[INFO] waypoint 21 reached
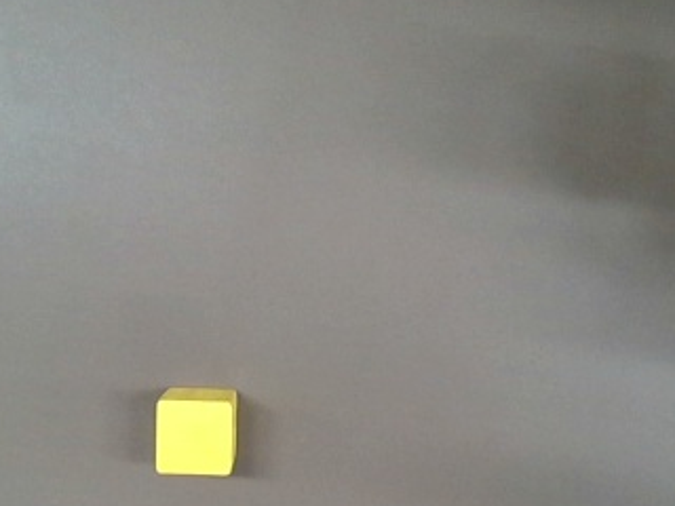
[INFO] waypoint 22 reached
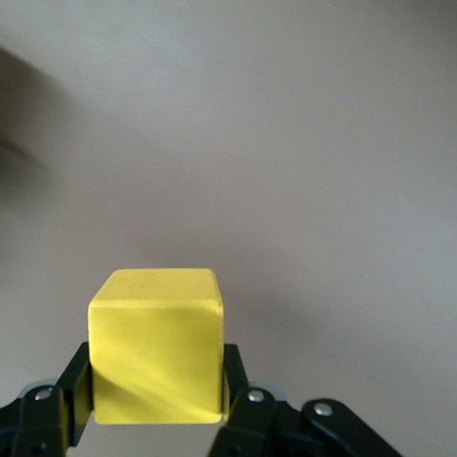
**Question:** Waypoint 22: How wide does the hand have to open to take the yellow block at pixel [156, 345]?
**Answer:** Somewhere near 5.1cm.

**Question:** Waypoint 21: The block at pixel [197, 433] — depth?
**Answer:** About 53.1cm.

